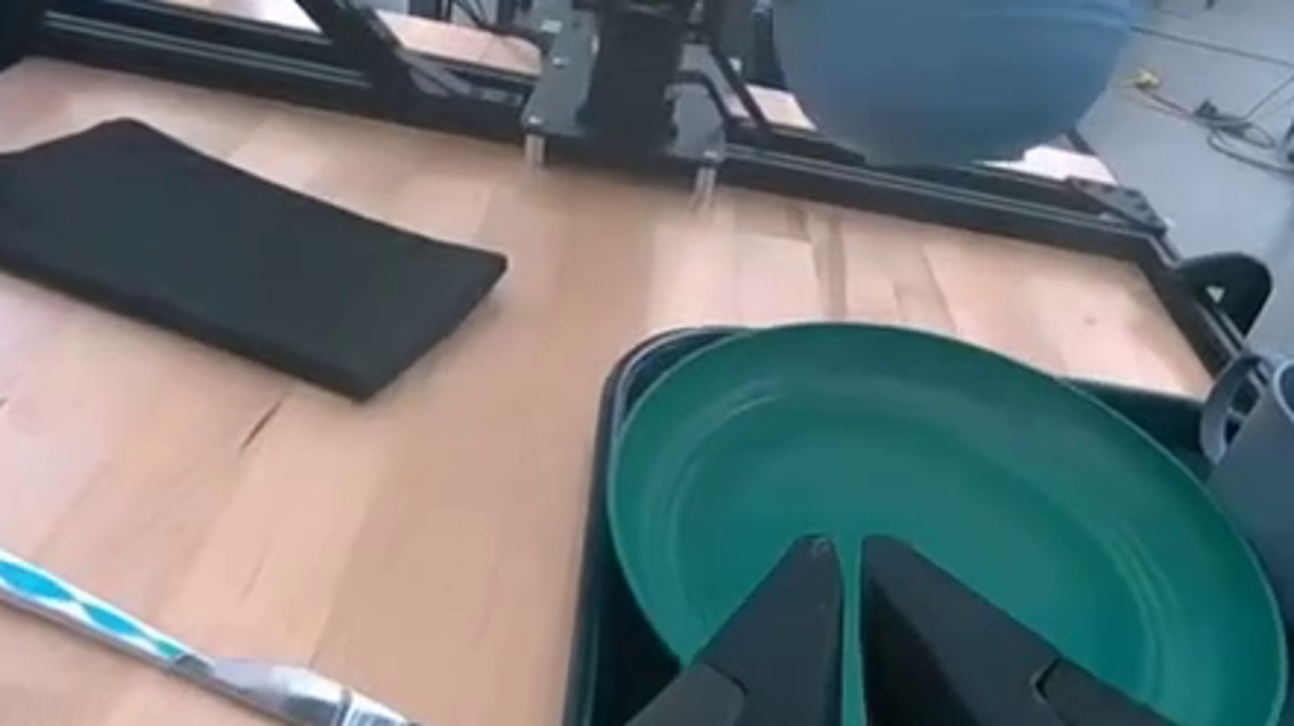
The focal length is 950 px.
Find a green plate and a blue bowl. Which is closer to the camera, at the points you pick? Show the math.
Green plate: at (853, 431), depth: about 42.5 cm
Blue bowl: at (952, 36), depth: about 33.6 cm
Comparison: 33.6 < 42.5
Answer: blue bowl
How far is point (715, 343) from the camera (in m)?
0.407
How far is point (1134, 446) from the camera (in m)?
0.420
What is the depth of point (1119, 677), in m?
0.348
